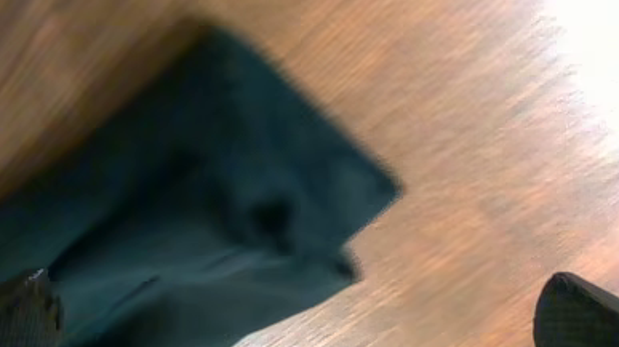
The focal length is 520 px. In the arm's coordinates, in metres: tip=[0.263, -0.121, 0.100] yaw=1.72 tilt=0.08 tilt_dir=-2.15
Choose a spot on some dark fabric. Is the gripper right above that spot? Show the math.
Dark fabric: pixel (189, 223)
Going straight down, the gripper lands at: (316, 94)
Gap right in the image ≈ -0.052 m
Gap up in the image ≈ -0.056 m
Image right, in the arm's axes = (cos(yaw), sin(yaw)) = (cos(1.72), sin(1.72)) = (-0.149, 0.989)
Image up, in the arm's axes = (-sin(yaw), cos(yaw)) = (-0.989, -0.149)
Move = gap right × image right + gap up × image up = -0.052 × (-0.149, 0.989) + (-0.056) × (-0.989, -0.149) = (0.063, -0.043) m
New position = tip + move = (0.263, -0.121) + (0.063, -0.043) = (0.326, -0.164) m
Distance to move = √(0.063² + (-0.043)²) = 0.076 m
Lined up (within 0.02 m)? 0.076 ≥ 0.02, so no
